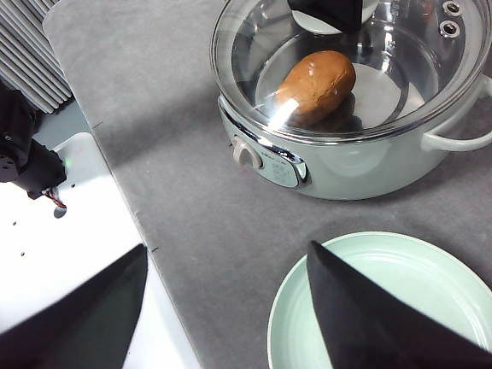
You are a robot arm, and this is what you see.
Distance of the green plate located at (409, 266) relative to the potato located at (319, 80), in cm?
19.5
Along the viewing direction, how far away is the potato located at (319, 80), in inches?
14.8
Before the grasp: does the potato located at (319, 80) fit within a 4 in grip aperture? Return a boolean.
true
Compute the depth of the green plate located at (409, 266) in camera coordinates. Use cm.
36.4
